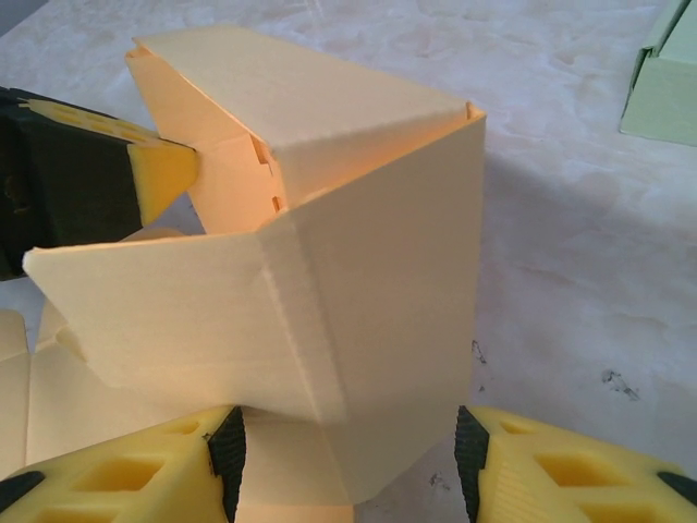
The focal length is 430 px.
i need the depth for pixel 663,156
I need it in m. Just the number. 0.202
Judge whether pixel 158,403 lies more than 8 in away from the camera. no
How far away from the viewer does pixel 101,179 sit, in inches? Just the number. 6.4
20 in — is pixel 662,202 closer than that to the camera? yes
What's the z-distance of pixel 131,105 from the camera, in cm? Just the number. 34.2
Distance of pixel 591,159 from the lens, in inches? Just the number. 8.3
